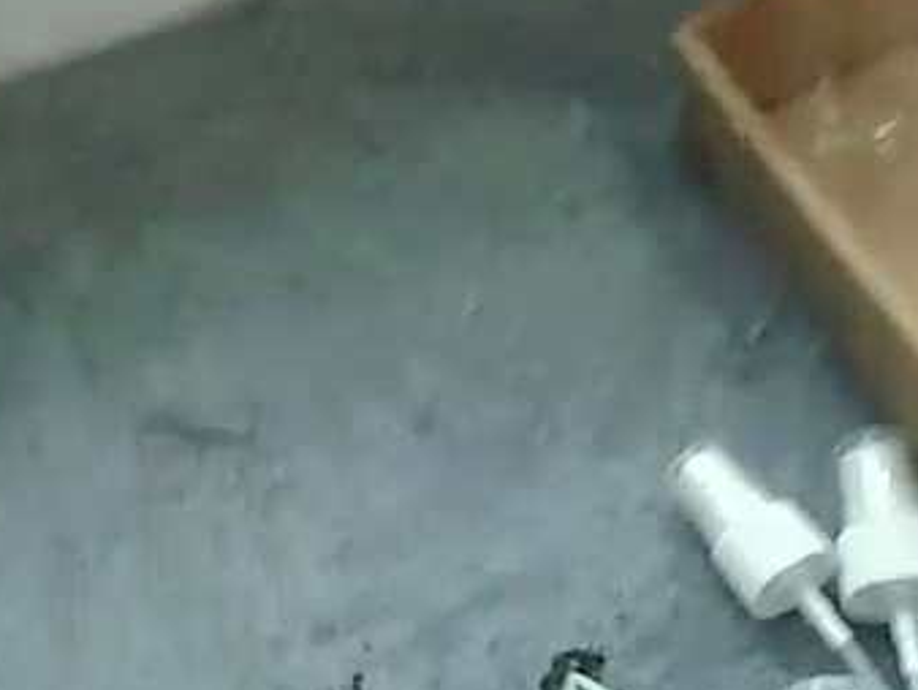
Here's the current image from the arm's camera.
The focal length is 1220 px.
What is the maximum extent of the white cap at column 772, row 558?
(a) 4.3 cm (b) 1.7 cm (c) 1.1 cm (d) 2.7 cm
a
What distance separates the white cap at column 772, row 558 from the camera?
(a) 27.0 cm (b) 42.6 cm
a
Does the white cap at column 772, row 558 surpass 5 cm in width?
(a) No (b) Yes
a
